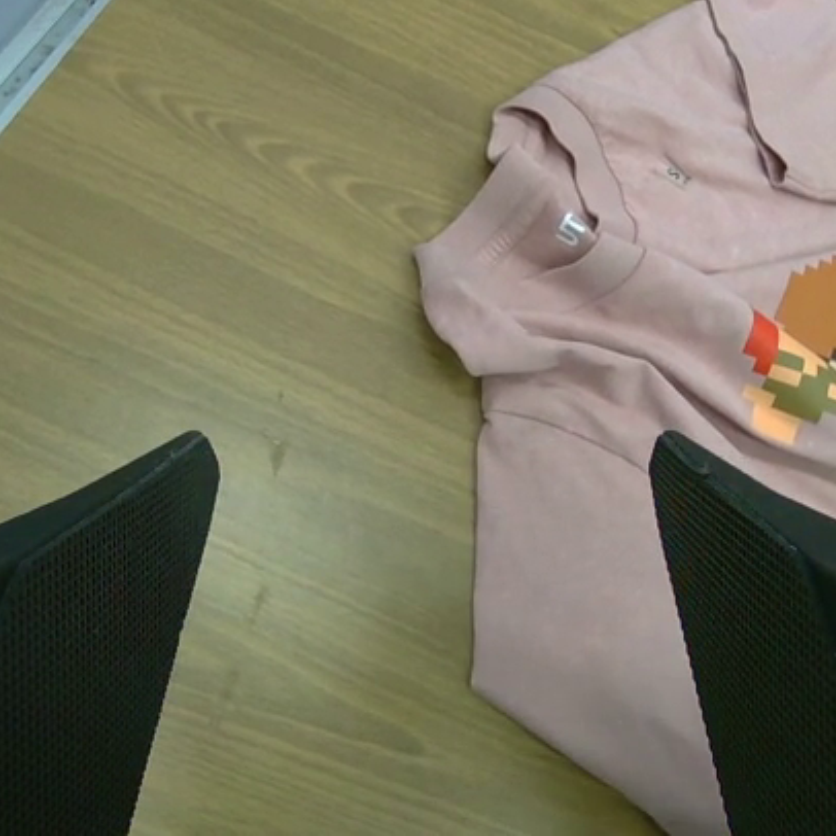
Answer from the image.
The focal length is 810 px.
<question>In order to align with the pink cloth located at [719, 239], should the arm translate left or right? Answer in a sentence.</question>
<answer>In this image, the pink cloth located at [719, 239] sits on the gripper's right.</answer>
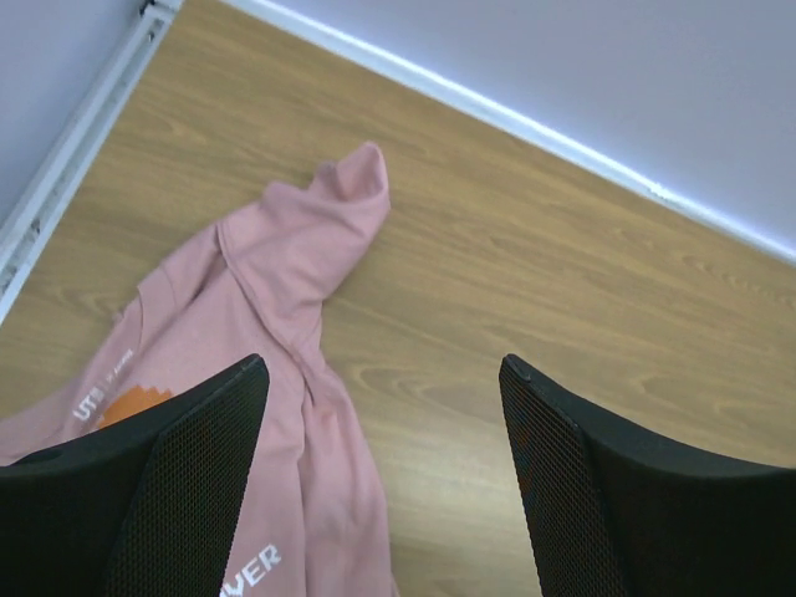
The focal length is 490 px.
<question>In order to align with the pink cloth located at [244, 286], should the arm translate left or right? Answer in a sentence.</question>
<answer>In this image, the pink cloth located at [244, 286] sits on the gripper's left.</answer>
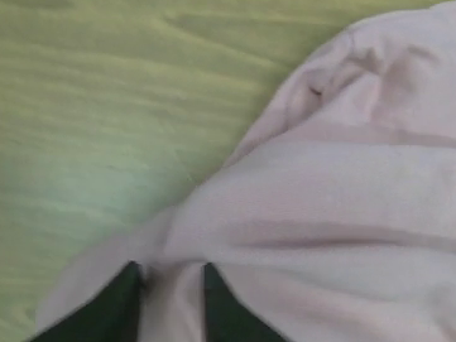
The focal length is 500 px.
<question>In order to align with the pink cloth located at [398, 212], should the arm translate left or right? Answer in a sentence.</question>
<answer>In this image, the pink cloth located at [398, 212] sits on the gripper's right.</answer>
